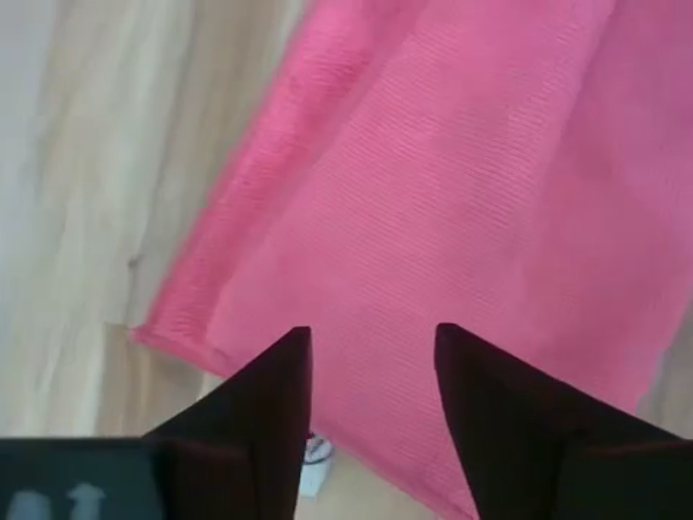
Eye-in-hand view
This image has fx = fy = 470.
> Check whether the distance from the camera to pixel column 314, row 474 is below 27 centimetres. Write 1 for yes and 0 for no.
1
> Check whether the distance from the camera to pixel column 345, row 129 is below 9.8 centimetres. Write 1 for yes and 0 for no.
0
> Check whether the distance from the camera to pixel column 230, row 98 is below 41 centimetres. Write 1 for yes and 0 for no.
1
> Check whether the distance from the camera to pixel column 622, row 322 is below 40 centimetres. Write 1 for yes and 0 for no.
1
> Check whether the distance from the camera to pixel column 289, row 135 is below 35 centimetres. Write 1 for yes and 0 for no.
1
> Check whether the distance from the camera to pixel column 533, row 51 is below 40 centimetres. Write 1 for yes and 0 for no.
1
